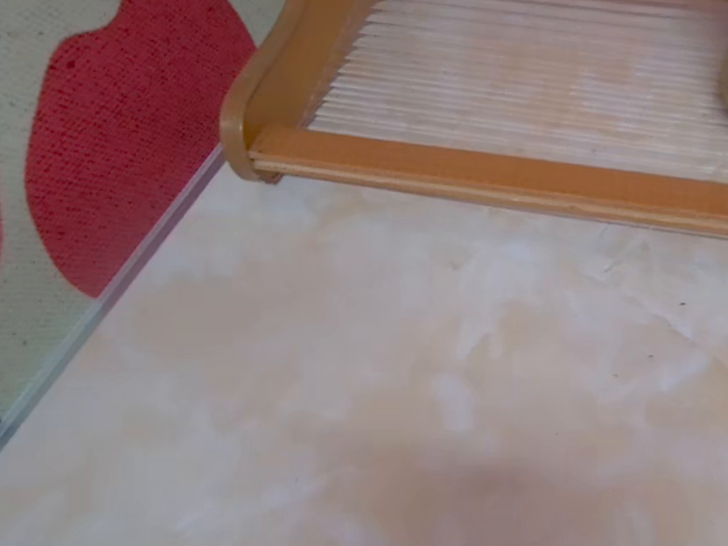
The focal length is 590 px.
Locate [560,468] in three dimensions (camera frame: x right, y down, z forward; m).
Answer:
(0.067, 0.063, 0.189)

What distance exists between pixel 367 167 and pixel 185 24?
164mm

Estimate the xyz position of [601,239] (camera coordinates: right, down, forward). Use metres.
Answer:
(0.103, -0.015, 0.244)

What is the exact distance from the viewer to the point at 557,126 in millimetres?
289

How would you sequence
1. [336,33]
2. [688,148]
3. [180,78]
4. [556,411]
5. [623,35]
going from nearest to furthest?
[556,411]
[688,148]
[623,35]
[336,33]
[180,78]

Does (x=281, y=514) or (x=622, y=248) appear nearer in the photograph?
(x=281, y=514)

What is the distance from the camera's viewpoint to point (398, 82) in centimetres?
33.6

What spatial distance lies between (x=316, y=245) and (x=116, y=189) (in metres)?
0.125

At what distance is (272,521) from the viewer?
20.9cm

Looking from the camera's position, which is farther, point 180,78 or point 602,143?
point 180,78

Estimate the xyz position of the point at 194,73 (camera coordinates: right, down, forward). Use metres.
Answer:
(-0.086, -0.102, 0.387)

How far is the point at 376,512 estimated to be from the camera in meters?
0.200

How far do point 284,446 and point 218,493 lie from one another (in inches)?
1.02

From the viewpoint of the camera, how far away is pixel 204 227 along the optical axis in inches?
11.98

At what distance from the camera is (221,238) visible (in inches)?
11.72

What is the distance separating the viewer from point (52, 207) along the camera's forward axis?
0.327 meters

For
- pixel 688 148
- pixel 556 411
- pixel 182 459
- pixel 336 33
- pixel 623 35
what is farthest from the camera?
pixel 336 33

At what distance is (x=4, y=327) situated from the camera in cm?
31.2

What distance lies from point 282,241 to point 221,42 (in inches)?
6.46

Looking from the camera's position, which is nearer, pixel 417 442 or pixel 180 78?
pixel 417 442

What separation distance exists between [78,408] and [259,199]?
0.365 feet

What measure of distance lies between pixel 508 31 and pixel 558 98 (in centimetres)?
6.0

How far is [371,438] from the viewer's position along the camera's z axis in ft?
0.711
